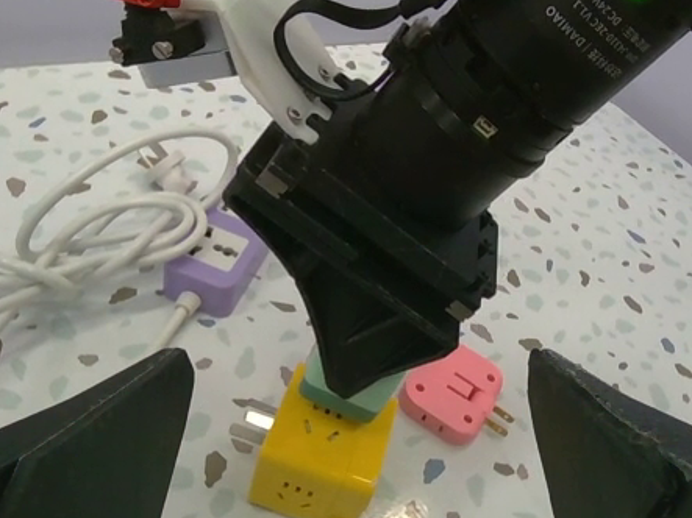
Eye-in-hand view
- If someone meant to list the purple power strip and the pink plug from right to left but mistakenly went left to right, which would they name first, the pink plug or the purple power strip?
= the purple power strip
- Would pushing the yellow cube adapter to the left, as seen from the camera, move it toward the pink plug?
= no
- Does the purple power strip appear somewhere other than left of the photo's centre?
= no
- If a printer prints this photo starting from its top edge, which of the yellow cube adapter or the purple power strip gets printed first?
= the purple power strip
- If pixels are streamed from the bottom row upward, does the purple power strip arrive before the pink plug?
= no
